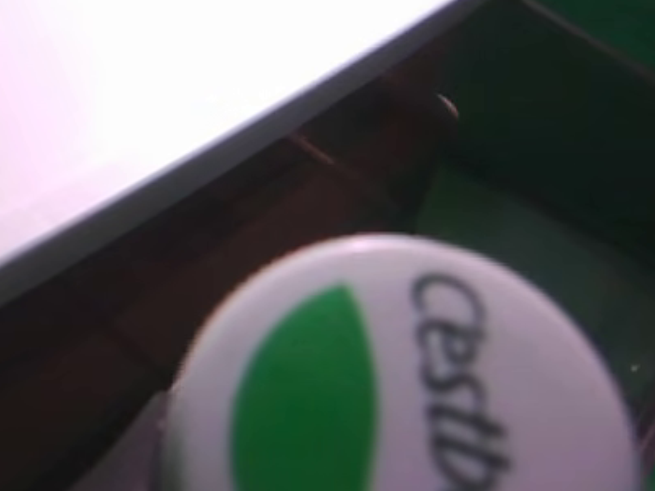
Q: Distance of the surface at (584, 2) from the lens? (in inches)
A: 22.0
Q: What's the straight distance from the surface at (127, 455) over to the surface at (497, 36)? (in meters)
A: 0.331
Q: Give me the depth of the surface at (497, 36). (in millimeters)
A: 383
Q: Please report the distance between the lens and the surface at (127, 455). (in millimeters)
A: 94
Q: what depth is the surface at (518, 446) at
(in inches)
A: 2.6
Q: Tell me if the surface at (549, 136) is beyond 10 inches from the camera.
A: yes
